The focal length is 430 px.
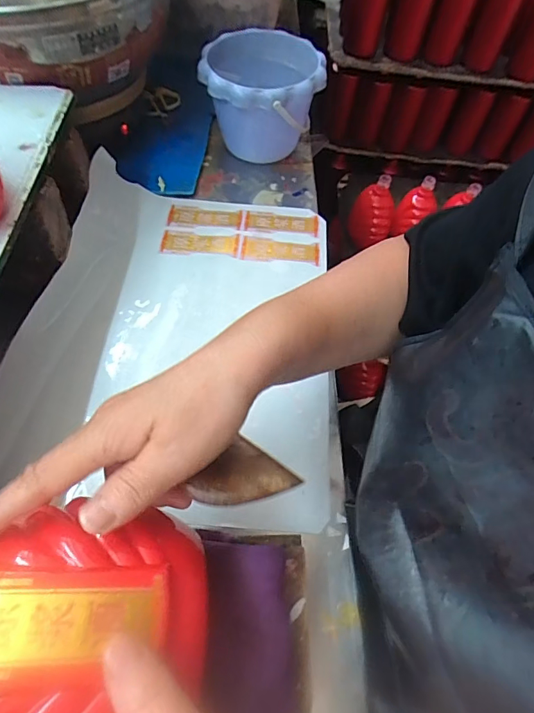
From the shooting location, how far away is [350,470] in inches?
14.42

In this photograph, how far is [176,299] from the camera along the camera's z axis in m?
0.466

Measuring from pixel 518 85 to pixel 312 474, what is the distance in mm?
1190

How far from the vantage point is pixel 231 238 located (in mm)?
518

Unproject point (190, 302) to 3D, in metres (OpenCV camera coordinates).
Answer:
(-0.083, -0.058, 0.466)

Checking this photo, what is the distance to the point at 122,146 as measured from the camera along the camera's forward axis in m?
0.558

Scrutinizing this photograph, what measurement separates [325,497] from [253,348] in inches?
7.41

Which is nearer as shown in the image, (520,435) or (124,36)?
(520,435)

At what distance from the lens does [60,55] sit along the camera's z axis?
0.413m

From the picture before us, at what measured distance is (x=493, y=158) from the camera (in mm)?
1224

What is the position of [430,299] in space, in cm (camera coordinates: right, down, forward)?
(12.0, -4.2, 31.7)

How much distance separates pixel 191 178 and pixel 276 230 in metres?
0.131

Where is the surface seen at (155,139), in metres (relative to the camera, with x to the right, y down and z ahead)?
(-0.153, -0.297, 0.592)

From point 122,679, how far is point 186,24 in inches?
30.32

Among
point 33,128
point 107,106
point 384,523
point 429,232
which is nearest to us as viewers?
point 384,523

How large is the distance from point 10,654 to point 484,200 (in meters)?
0.355

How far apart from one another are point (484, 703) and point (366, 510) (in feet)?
0.339

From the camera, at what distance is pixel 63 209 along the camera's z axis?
41.2cm

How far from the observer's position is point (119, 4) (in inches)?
16.03

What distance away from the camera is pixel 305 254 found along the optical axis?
517mm

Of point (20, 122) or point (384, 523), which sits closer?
point (384, 523)

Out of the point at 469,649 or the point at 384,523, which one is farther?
the point at 384,523

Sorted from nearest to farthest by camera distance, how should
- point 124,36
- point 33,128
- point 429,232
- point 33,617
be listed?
point 33,617
point 429,232
point 33,128
point 124,36
